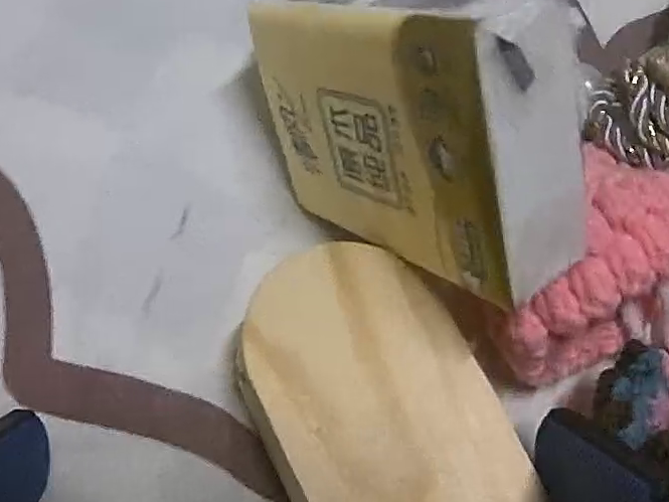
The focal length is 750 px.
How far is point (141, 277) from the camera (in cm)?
16.1
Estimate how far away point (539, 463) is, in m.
0.14
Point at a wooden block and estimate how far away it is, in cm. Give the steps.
Position in the image: (396, 452)
Endpoints: (288, 488), (492, 389)
Apparent span = √((492 − 288)² + (488 − 389)²) = 227 px
True span ≈ 4.3 cm
Distance from the camera = focal length × true span / apparent span = 750 × 4.3 / 227 = 14.2 cm
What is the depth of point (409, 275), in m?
0.15
